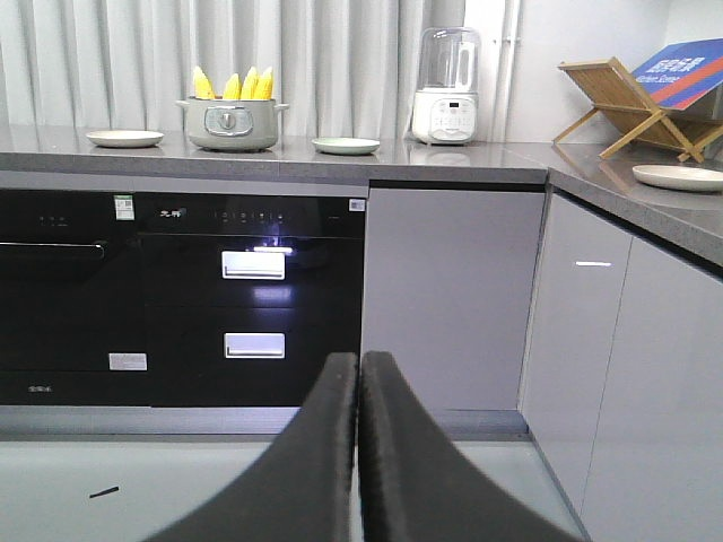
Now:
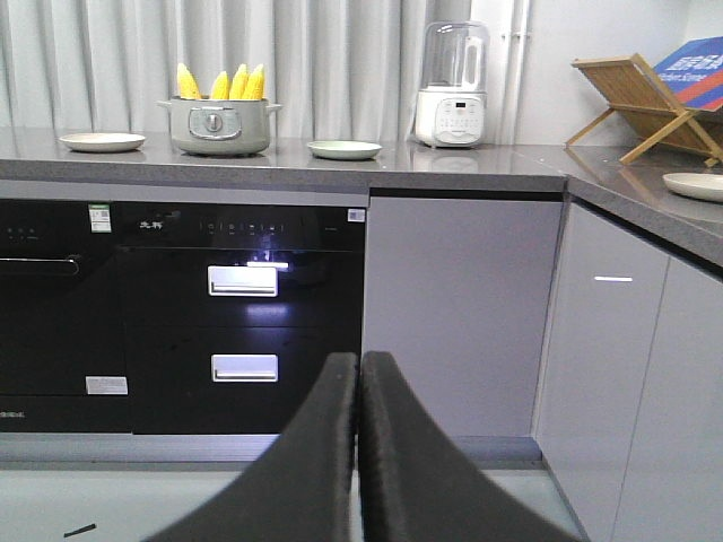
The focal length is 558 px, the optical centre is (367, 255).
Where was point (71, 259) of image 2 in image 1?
[98, 244]
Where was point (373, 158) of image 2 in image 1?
[372, 153]
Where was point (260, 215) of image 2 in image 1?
[269, 204]
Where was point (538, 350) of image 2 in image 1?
[524, 330]
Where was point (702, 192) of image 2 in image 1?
[665, 181]
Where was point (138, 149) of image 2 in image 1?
[156, 145]
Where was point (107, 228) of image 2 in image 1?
[131, 216]
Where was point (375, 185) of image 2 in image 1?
[374, 177]
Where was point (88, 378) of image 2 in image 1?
[111, 355]
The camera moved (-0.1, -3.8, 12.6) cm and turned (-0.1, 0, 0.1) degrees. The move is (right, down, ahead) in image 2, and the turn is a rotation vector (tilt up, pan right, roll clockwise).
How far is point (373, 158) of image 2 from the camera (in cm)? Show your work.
Match in image 1: (372, 153)
Lens distortion: small
Without the rotation = (372, 153) rotated by (0.1, 0, -0.1) degrees = (372, 152)
Shift in y = 152 − 158 = -6 px, too small to triangulate
Depth by eye ≈ 144.4 cm
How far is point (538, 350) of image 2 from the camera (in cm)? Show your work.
Match in image 1: (524, 330)
Lens distortion: small
Without the rotation = (524, 330) rotated by (0.1, 0, -0.1) degrees = (524, 329)
Shift in y = 329 − 350 = -21 px
Pixels from centre = 329 − 255 = 74 px
Depth = (focal length × move down − pixels from centre × move ahead) / shift = (558 × (-3.8) − 74 × 12.6) / (-21) = (-2120.4 − 932.4) / (-21) = -3052.8 / (-21) = 145.4 cm
